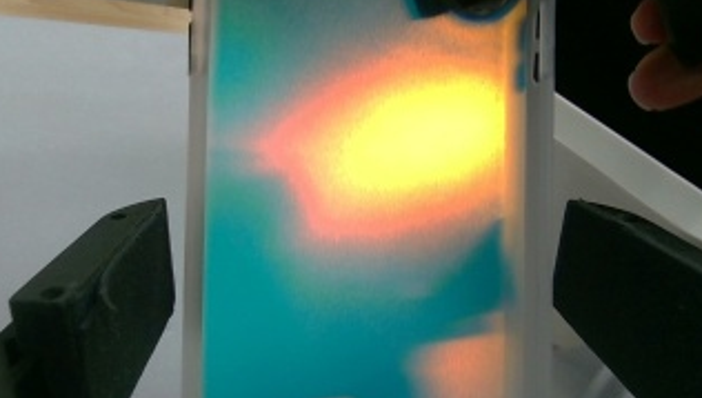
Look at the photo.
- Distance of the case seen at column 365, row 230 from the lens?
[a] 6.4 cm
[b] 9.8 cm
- b
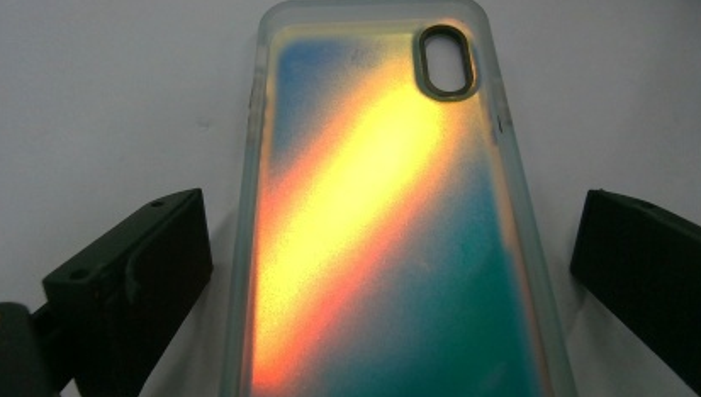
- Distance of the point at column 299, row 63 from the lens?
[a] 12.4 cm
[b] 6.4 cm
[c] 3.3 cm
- a
